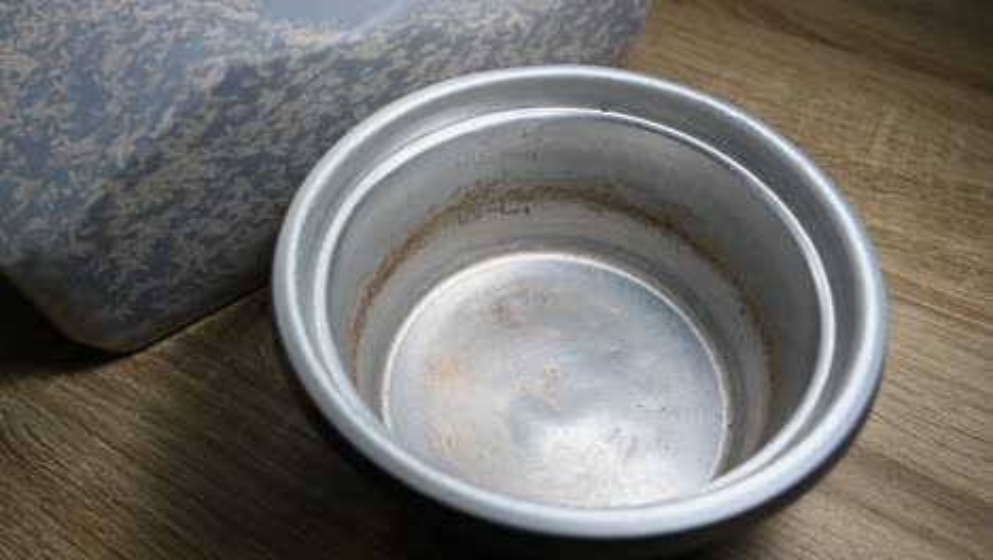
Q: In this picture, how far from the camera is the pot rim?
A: 45.1 cm.
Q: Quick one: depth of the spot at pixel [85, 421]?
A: 58.8 cm.
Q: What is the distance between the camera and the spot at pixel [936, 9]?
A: 75.2 cm.
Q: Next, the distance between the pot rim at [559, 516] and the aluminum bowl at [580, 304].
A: 18.1 cm.
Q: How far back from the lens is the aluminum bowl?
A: 62.0 cm.
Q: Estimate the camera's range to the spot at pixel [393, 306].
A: 60.0 cm.
